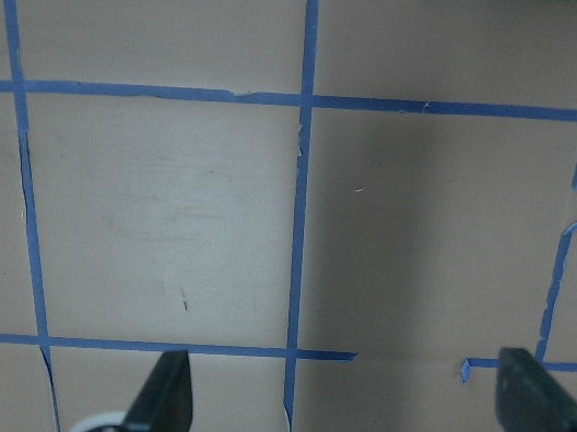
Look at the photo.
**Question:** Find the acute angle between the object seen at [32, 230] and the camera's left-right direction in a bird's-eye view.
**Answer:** 88 degrees

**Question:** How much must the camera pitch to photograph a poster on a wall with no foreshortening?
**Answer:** 75 degrees

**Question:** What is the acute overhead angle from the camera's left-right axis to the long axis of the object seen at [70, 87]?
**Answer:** 3 degrees

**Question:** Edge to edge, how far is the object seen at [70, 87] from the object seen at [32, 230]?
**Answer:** 3.6 cm

